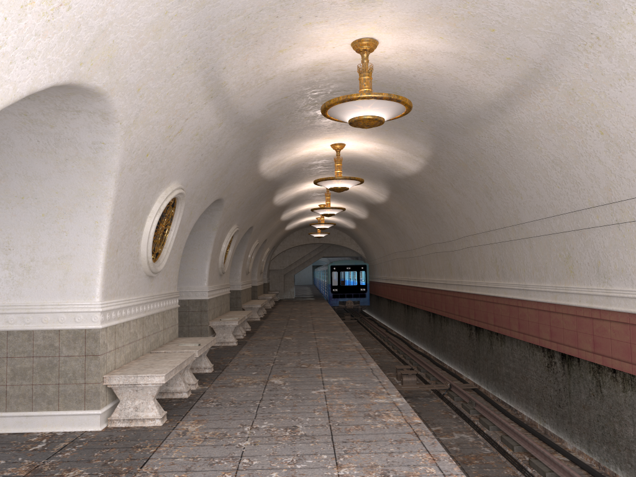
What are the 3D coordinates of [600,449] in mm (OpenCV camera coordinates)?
(3555, 2655, 6936)

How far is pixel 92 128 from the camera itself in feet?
15.4

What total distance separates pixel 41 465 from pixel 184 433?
4.01 feet

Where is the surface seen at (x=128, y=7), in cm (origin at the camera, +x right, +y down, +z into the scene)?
(-125, -152, 363)

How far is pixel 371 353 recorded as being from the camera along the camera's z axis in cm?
1774

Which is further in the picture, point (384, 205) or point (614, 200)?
point (384, 205)

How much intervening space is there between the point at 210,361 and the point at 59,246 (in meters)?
3.70

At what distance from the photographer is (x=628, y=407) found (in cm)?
632

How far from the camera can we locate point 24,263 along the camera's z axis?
5.38 meters

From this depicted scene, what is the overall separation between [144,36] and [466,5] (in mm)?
2914

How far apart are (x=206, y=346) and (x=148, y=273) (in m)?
1.50

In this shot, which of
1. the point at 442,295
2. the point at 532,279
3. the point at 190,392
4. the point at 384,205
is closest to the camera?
the point at 190,392

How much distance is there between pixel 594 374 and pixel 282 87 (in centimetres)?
540

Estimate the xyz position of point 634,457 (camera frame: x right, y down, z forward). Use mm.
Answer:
(3569, 2469, 6212)

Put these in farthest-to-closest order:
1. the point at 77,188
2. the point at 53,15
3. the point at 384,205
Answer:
the point at 384,205 → the point at 77,188 → the point at 53,15

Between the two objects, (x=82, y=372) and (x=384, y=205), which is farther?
(x=384, y=205)

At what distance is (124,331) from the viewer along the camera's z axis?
6.09 m

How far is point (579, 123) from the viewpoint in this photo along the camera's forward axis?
19.1ft

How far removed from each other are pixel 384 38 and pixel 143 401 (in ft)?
14.9

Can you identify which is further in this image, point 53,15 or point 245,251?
point 245,251

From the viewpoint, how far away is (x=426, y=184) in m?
11.8

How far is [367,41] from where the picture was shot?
5984mm

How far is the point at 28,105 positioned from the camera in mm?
4335
